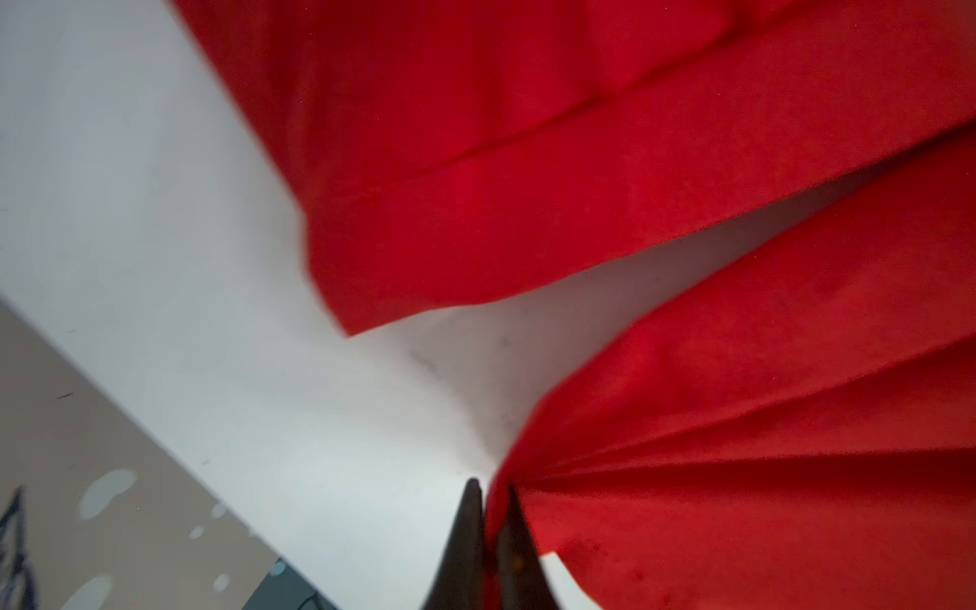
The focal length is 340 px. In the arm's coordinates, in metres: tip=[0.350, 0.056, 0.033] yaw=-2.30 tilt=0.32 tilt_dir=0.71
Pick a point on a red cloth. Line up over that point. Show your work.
Red cloth: at (496, 143)
Going straight down, the gripper lands at: (506, 426)
Offset right in the image ≈ -0.002 m
Offset up in the image ≈ 0.082 m
Image right, in the arm's axes = (cos(yaw), sin(yaw)) = (cos(-2.30), sin(-2.30)) = (-0.666, -0.746)
Image up, in the arm's axes = (-sin(yaw), cos(yaw)) = (0.746, -0.666)
Move = offset right × image right + offset up × image up = -0.002 × (-0.666, -0.746) + 0.082 × (0.746, -0.666) = (0.063, -0.053) m
Target = tip + move = (0.350, 0.056) + (0.063, -0.053) = (0.413, 0.003) m
Distance to move = √(0.063² + (-0.053)²) = 0.082 m
Already lined up (within 0.02 m)? 0.082 ≥ 0.02, so no
